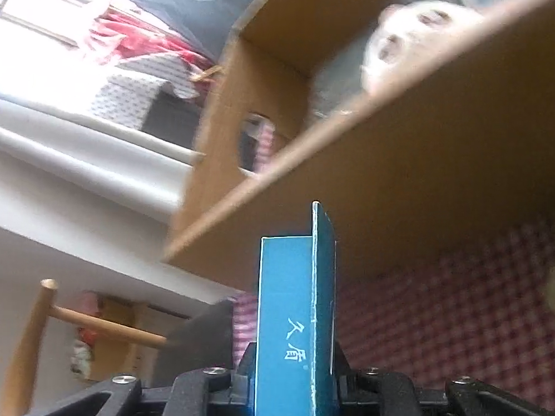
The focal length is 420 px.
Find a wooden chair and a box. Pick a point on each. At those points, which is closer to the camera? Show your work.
Wooden chair: pixel (34, 345), depth ≈ 66.9 cm
Box: pixel (286, 334), depth ≈ 10.0 cm
Depths: 10.0 < 66.9
Answer: box
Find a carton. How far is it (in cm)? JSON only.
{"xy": [490, 123], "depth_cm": 13.0}
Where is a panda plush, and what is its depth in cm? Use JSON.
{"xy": [407, 35], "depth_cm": 21.2}
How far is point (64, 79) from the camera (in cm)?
180.2
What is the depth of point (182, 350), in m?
0.658
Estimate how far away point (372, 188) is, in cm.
17.6
